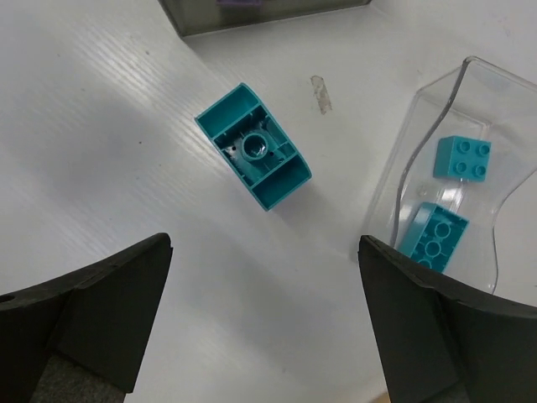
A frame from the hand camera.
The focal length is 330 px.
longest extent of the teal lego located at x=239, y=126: 2.5 inches
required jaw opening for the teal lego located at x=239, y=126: 1.3 inches
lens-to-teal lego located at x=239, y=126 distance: 6.4 inches
